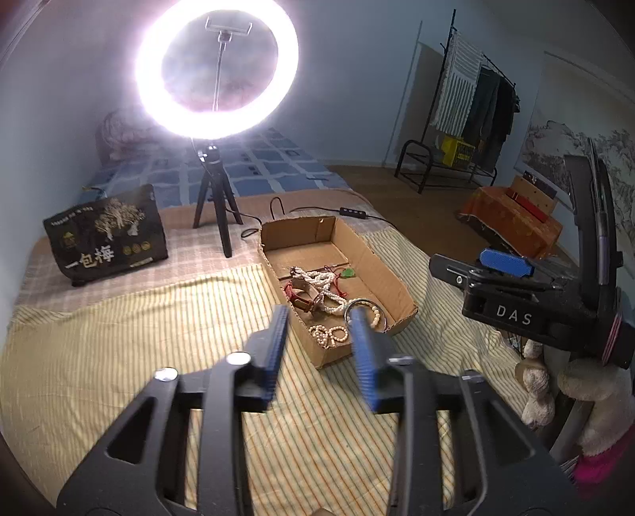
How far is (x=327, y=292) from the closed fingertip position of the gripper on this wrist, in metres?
0.26

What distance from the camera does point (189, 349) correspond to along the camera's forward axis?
0.911ft

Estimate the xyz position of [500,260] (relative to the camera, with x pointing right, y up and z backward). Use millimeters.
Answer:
(177, -10, -189)

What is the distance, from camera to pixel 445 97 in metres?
1.47

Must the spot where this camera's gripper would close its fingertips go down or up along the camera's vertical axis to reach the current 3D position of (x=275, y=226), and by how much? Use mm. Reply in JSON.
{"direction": "up", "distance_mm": 79}

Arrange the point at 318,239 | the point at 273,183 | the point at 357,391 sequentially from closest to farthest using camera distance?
the point at 357,391 → the point at 318,239 → the point at 273,183

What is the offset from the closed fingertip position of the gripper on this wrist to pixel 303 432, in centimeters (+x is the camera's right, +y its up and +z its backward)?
(-1.6, -17.6, -9.5)

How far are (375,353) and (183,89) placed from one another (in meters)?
0.41

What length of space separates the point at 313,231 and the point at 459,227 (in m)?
1.43

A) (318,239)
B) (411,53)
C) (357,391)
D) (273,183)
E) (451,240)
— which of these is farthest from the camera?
(411,53)

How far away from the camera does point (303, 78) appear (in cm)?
140.0

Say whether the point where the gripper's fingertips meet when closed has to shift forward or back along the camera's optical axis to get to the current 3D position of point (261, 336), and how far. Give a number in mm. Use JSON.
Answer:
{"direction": "back", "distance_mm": 40}

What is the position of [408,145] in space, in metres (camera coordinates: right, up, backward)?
(0.815, 0.944, -1.970)

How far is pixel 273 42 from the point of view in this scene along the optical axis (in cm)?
27.5

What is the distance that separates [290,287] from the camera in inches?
13.75

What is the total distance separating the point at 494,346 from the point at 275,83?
2.025 ft

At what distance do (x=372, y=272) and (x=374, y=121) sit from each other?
6.209 ft

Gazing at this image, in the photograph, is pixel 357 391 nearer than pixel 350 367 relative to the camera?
Yes

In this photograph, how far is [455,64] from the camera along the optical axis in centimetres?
127.9

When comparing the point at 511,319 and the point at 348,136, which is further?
the point at 348,136

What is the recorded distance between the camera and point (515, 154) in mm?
2209

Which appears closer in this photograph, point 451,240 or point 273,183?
point 273,183

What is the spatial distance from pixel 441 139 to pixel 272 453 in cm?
253.8

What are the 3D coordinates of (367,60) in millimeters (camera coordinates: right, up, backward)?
(385, 1470, -1456)

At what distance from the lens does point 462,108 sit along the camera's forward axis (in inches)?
62.75

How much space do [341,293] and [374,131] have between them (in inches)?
76.68

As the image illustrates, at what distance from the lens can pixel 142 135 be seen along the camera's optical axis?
2.570 ft
